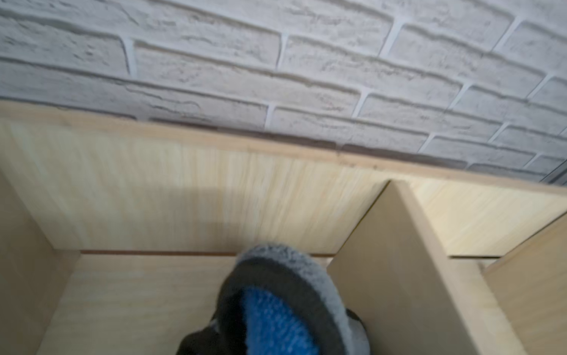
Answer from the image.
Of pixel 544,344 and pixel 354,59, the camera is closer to pixel 544,344.
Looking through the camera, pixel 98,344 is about 6.5 inches away.
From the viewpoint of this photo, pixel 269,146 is 5.6 inches away.
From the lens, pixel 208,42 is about 12.7 inches away.
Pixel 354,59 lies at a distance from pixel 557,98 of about 15.3 inches.
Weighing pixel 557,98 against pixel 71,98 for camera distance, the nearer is pixel 71,98.
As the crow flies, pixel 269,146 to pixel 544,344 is 11.4 inches.
